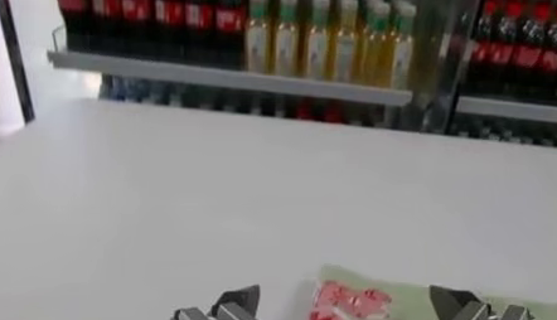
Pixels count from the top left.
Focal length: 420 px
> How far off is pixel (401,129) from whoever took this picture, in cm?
112.6
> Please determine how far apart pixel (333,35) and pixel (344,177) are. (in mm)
638
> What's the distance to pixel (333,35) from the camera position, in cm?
102.6
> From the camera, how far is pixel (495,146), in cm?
58.9
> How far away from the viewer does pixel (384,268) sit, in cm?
33.9
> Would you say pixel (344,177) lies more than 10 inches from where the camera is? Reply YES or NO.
YES
